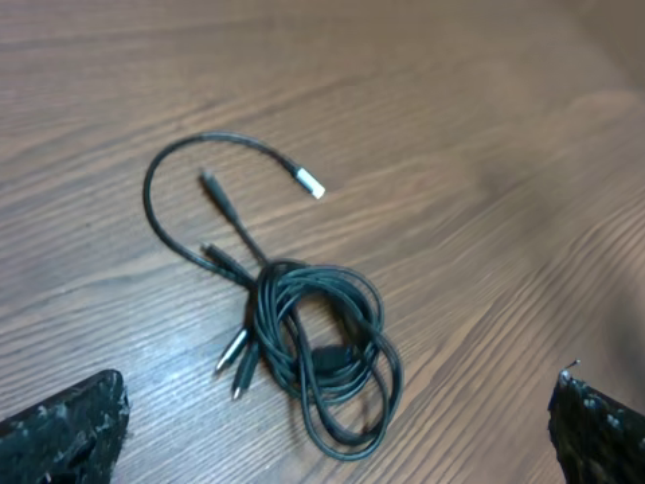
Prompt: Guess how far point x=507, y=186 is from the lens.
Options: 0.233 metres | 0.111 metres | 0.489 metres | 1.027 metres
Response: 0.489 metres

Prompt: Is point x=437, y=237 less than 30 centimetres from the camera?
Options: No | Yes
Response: No

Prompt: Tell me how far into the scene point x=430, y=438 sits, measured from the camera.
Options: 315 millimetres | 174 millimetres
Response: 315 millimetres

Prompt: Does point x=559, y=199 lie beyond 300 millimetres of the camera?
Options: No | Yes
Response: Yes

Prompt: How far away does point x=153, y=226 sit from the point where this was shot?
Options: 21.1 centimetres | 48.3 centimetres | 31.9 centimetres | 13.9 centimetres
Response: 31.9 centimetres

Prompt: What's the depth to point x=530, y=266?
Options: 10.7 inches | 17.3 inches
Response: 17.3 inches

